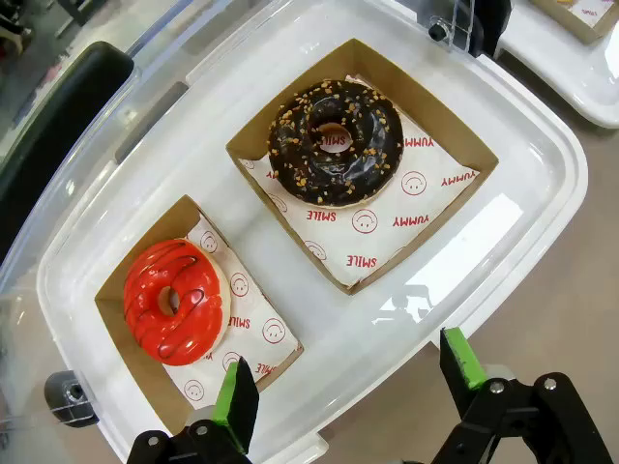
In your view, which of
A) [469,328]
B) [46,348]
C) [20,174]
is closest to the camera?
[20,174]

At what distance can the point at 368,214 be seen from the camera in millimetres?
229

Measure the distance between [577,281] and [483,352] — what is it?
0.091 meters

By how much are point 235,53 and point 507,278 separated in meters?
0.286

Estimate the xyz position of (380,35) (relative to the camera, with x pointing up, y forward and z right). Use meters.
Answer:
(0.161, 0.244, 0.057)

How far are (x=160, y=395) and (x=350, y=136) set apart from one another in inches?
9.63

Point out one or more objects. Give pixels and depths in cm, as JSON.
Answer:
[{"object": "red-glazed donut", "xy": [173, 301], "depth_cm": 25.0}]

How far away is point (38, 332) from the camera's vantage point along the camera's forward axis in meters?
0.303

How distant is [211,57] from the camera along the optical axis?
0.940 ft

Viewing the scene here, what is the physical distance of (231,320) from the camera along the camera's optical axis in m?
0.255

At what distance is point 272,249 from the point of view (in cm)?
25.4

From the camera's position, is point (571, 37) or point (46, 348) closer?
point (571, 37)

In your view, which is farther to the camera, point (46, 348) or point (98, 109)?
point (46, 348)

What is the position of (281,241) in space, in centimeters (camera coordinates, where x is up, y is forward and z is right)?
(-0.3, 25.3, -2.0)

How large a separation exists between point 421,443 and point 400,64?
285 millimetres

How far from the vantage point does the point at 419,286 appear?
226 millimetres

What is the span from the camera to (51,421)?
0.296 metres

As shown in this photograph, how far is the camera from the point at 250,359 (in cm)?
24.7
